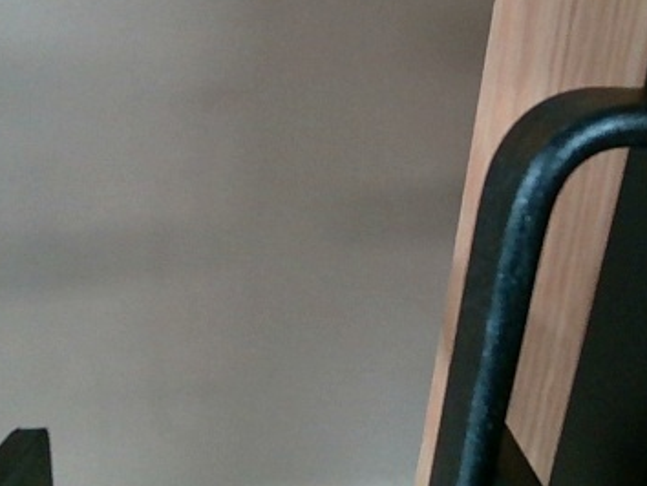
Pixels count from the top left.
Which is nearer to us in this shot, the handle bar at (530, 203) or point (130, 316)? The handle bar at (530, 203) sits closer.
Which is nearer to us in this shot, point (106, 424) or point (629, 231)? Point (629, 231) sits closer.
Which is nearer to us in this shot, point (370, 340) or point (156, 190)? Point (156, 190) sits closer.
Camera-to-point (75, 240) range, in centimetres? About 37.4 centimetres.
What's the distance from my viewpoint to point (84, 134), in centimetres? 35.2 centimetres, roughly.
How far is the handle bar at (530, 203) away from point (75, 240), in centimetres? It comes to 31.1 centimetres.
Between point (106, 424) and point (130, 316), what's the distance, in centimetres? Roughly 7.3 centimetres in a straight line.
